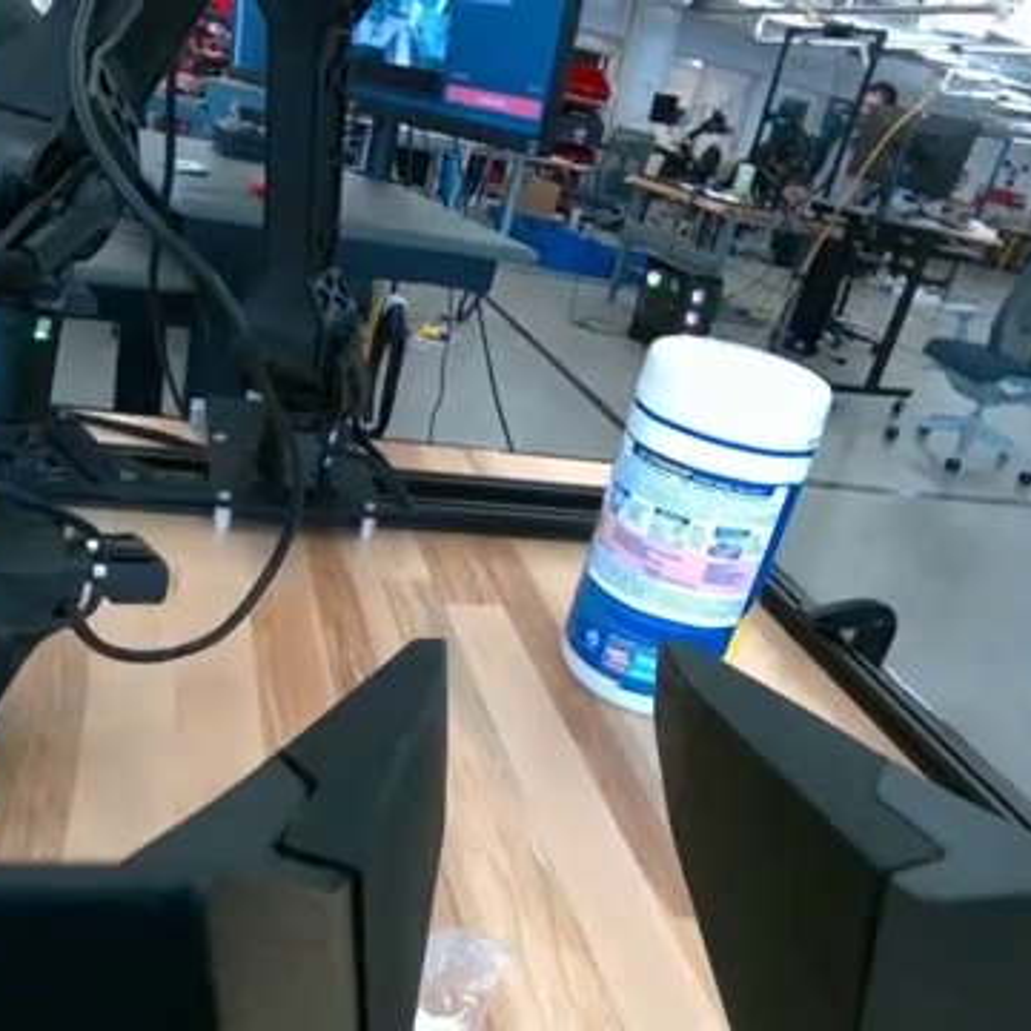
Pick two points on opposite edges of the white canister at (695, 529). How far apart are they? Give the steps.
Actual size ≈ 10.0 cm
Endpoints: (605, 502), (775, 554)
Size in the image = √((775 - 605)² + (554 - 502)²) = 178 px
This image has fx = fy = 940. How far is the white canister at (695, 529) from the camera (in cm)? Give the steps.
Depth = focal length × actual size / size in the image = 940 × 10.0 / 178 = 52.8 cm
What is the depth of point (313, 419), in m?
0.687
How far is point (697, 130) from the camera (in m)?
5.274
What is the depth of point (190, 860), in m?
0.059
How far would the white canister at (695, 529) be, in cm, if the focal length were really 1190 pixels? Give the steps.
Depth = focal length × actual size / size in the image = 1190 × 10.0 / 178 = 66.9 cm
